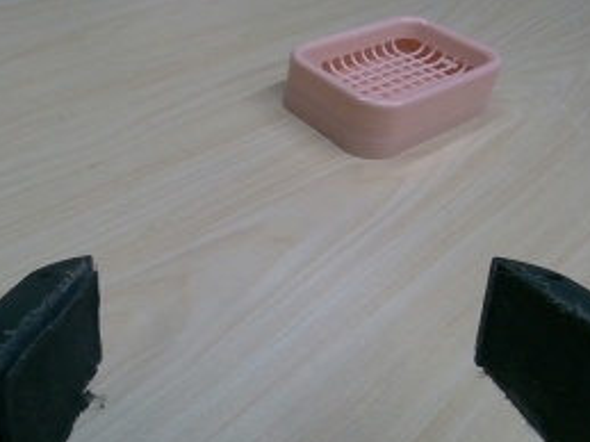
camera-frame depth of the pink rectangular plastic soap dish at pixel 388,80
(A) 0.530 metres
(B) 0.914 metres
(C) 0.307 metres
C
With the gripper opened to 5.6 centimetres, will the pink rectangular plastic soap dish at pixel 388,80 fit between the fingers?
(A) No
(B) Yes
A
